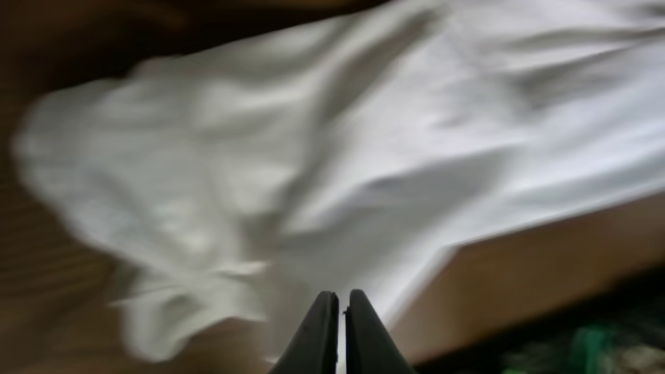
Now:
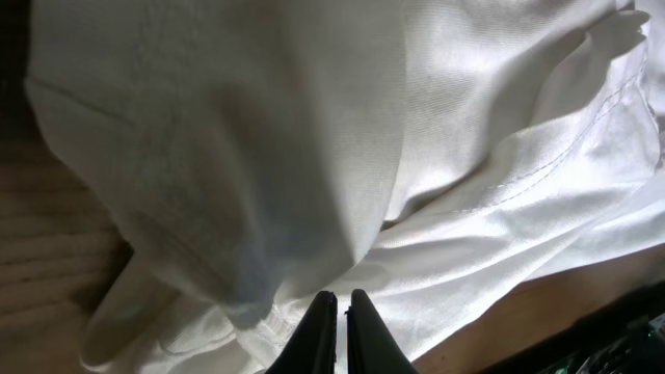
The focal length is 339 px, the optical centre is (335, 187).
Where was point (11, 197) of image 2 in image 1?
[44, 227]
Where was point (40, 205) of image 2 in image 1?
[57, 229]
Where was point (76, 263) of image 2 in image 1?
[85, 257]
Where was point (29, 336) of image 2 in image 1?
[77, 299]
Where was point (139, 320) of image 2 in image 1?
[129, 288]
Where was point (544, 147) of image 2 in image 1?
[403, 128]
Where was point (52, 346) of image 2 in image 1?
[90, 305]
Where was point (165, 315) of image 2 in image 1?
[142, 284]
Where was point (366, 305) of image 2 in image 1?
on the gripper
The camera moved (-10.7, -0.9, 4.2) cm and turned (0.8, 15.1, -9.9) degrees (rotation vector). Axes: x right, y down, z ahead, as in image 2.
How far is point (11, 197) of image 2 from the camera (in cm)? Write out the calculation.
Match in image 1: (44, 227)
Lens distortion: small
Without the rotation = (44, 227) rotated by (-0.8, -15.1, 9.9) degrees = (-167, 169)
Disparity in x = -167 − 11 = -178 px
Pixels from centre = -167 − 335 = -502 px
Depth = (focal length × move right − pixels from centre × move ahead) ÷ disparity = (339 × (-10.7) − (-502) × 4.2) ÷ (-178) = (-3627.3 − (-2108.4)) ÷ (-178) = -1518.9 ÷ (-178) = 8.5 cm
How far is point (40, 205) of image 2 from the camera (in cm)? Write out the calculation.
Match in image 1: (57, 229)
Lens distortion: small
Without the rotation = (57, 229) rotated by (-0.8, -15.1, 9.9) degrees = (-145, 174)
Disparity in x = -145 − 40 = -185 px
Pixels from centre = -145 − 335 = -480 px
Depth = (focal length × move right − pixels from centre × move ahead) ÷ disparity = (339 × (-10.7) − (-480) × 4.2) ÷ (-185) = (-3627.3 − (-2016)) ÷ (-185) = -1611.3 ÷ (-185) = 8.7 cm
